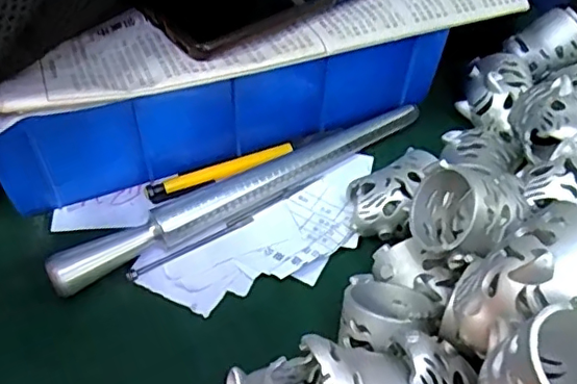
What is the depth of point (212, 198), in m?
0.329
